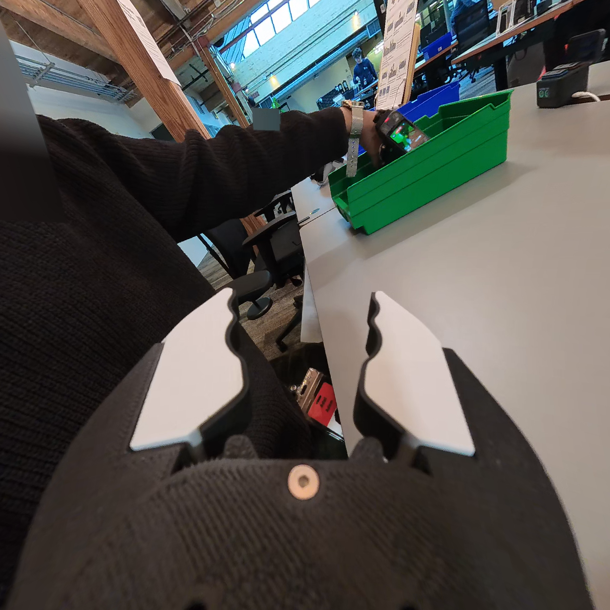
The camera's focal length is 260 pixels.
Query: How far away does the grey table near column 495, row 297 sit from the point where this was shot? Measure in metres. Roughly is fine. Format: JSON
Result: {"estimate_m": 0.26}
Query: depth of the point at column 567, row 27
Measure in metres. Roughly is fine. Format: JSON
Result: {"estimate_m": 1.56}
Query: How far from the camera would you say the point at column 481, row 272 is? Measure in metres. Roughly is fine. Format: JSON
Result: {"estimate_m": 0.29}
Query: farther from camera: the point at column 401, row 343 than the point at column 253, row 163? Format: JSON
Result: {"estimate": false}
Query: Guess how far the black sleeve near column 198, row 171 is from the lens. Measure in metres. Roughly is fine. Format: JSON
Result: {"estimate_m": 0.42}
